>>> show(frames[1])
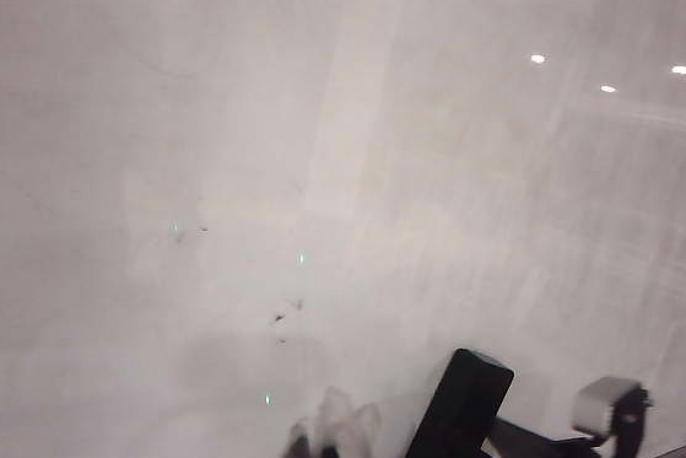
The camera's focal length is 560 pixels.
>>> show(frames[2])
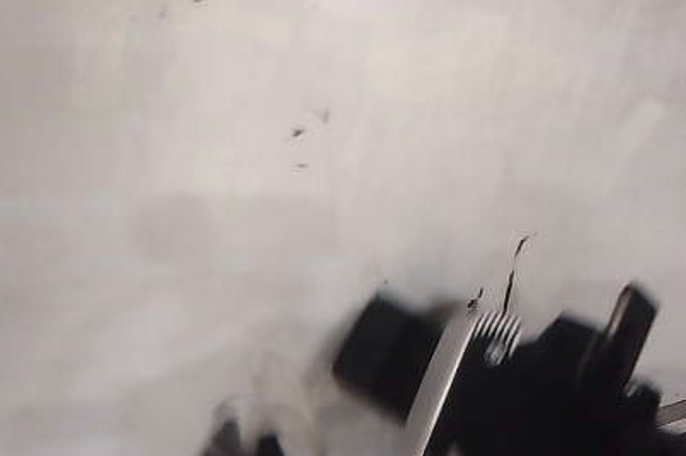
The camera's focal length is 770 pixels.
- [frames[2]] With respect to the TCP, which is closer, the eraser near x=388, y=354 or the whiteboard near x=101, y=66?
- the whiteboard
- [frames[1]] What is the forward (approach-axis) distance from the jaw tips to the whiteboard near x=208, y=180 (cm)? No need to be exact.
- 19 cm
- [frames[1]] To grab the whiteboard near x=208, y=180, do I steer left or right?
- left
